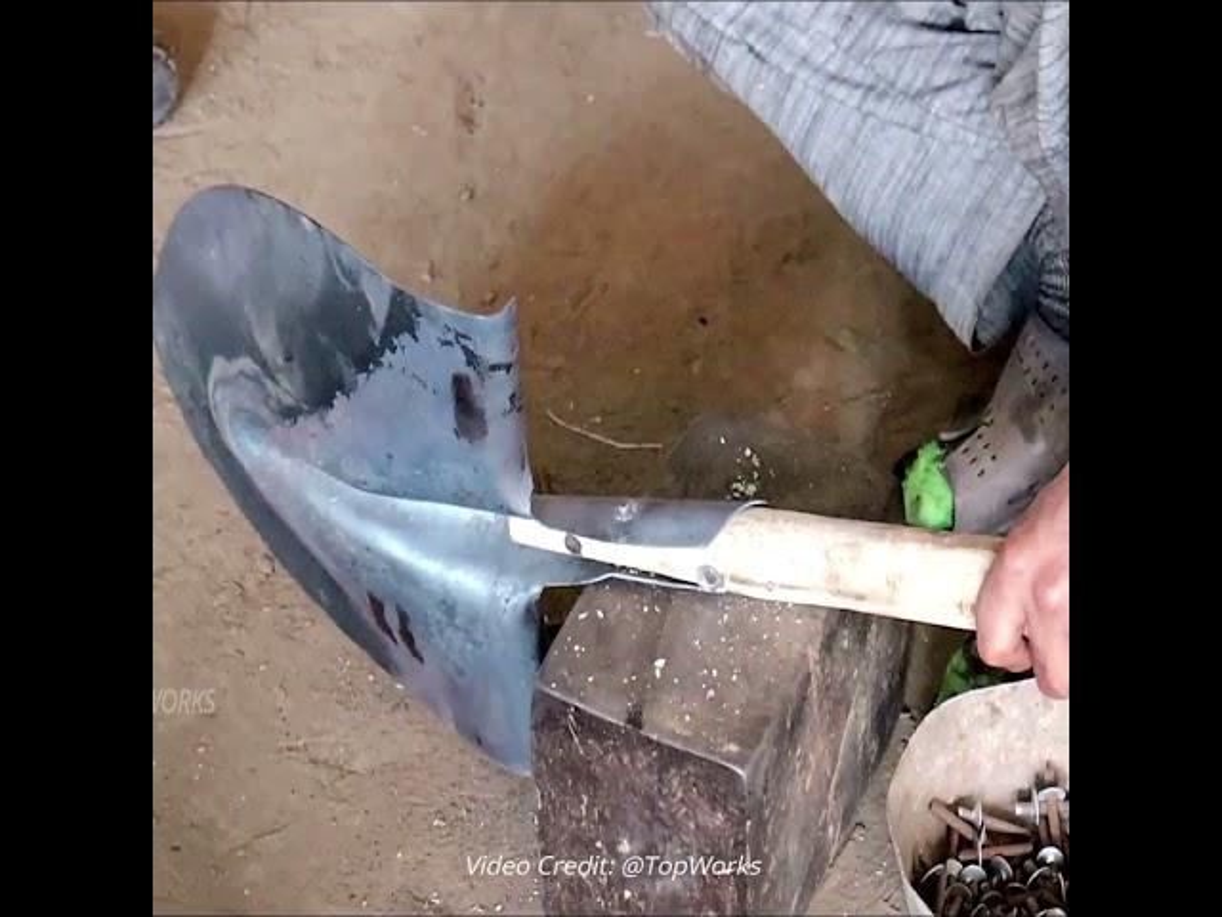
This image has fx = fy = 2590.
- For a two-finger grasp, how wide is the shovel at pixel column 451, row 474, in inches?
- 8.3 in
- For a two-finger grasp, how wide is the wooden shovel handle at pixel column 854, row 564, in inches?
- 1.8 in
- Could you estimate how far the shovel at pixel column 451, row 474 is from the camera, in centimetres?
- 144.2 cm
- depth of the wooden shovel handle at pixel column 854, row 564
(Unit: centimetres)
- 136.8 cm
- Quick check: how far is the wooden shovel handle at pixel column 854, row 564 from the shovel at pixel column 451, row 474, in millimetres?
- 234 mm
